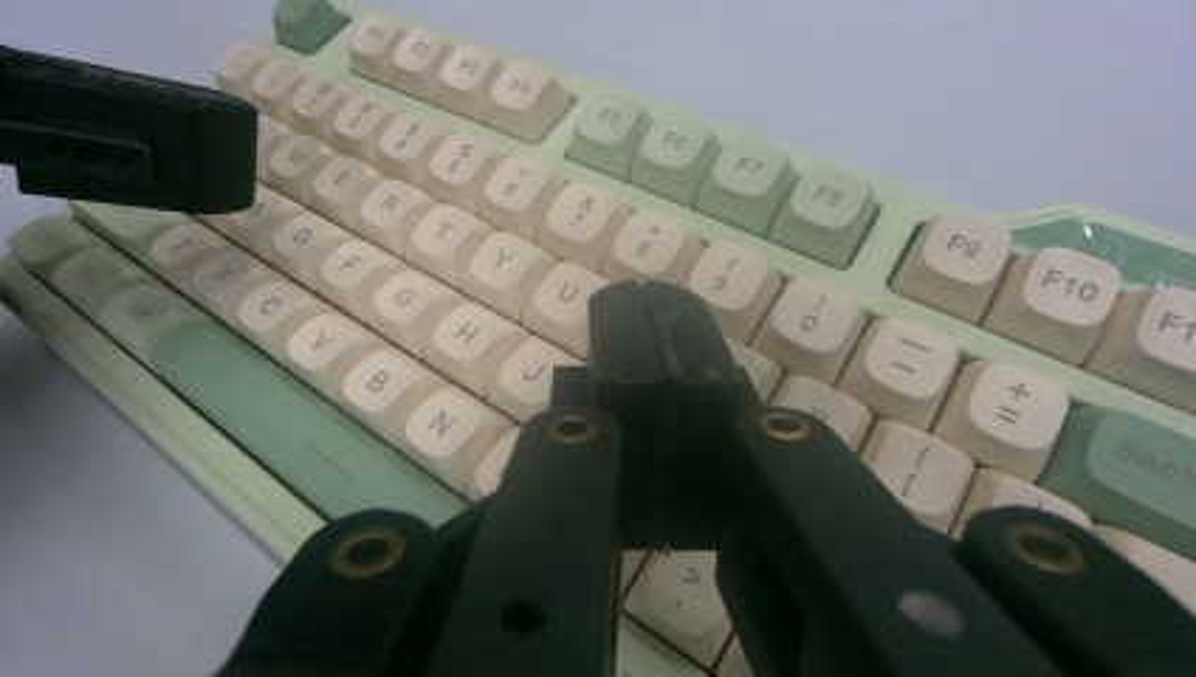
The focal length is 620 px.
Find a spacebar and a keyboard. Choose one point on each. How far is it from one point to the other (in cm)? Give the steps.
Spacebar: at (300, 435), depth ~ 12.7 cm
Keyboard: at (325, 334), depth ~ 13.8 cm
Difference across the image ~ 2.1 cm
Depth difference = 13.8 - 12.7 = 1.1 cm
Total distance = sqrt(difference across the image**2 + depth difference**2) = sqrt(2.1**2 + 1.1**2) = 2.4 cm
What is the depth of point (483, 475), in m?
0.12
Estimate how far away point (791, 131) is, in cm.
19.7
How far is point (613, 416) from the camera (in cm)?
7.8
